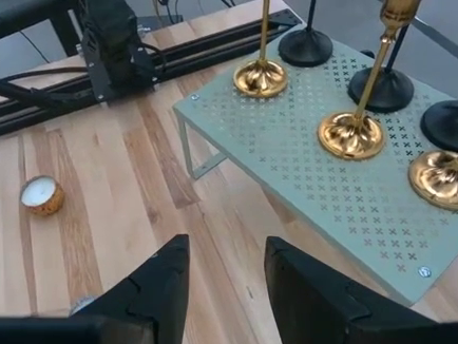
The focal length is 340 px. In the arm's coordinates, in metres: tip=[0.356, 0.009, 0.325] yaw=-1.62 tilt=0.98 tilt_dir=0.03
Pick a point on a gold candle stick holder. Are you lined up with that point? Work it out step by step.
Gold candle stick holder: at (350, 136)
Where the gripper would land if lowered vertically: below the picture
Error right in the picture ~ 0.130 m
Error up in the picture ~ 0.201 m
Picture right, in the arm's axes = (cos(yaw), sin(yaw)) = (cos(-1.62), sin(-1.62)) = (-0.049, -0.999)
Picture up, in the arm's axes = (-sin(yaw), cos(yaw)) = (0.999, -0.049)
Move = error right * picture right + error up * picture up = 0.130 * (-0.049, -0.999) + 0.201 * (0.999, -0.049) = (0.194, -0.140) m
Goal = tip + move = (0.356, 0.009) + (0.194, -0.140) = (0.550, -0.131) m
Length of the move = sqrt(0.194**2 + (-0.140)**2) = 0.239 m
Lined up (within 0.02 m)? 0.239 >= 0.02, so no
